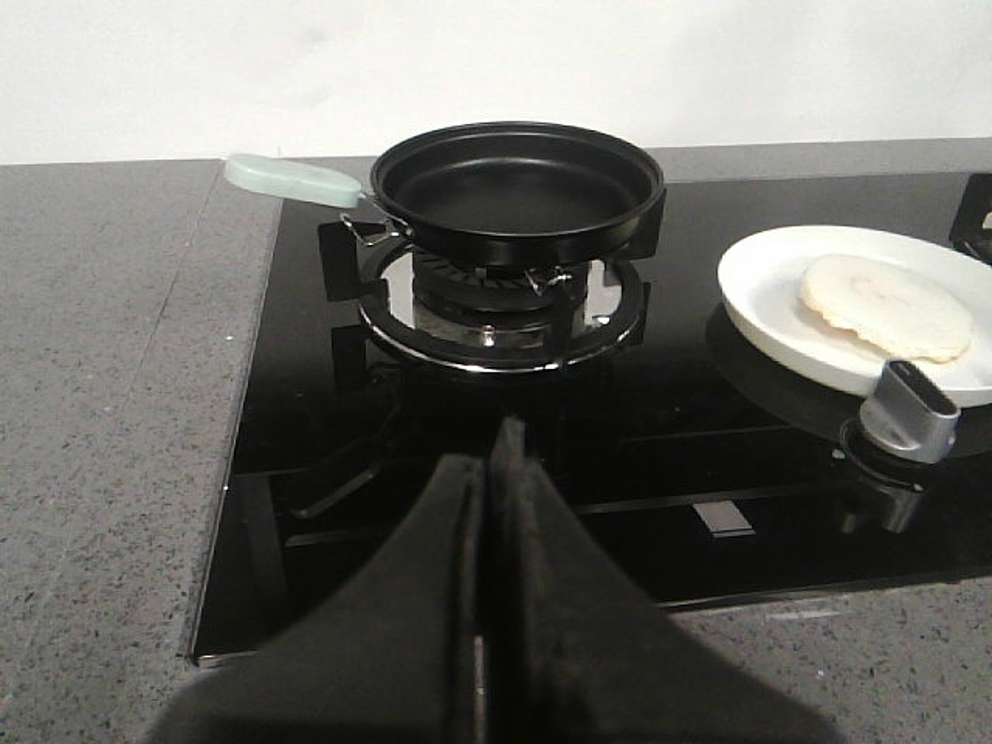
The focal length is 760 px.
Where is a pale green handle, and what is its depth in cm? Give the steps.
Position in the image: (287, 179)
Endpoints: (226, 168), (361, 192)
Span in the image = √((361 - 226)² + (192 - 168)²) = 137 px
Physical span ≈ 5.6 cm
Depth = focal length × physical span / span in the image = 760 × 5.6 / 137 = 31.1 cm
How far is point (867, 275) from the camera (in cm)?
46.5
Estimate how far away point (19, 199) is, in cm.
60.4
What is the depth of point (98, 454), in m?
0.361
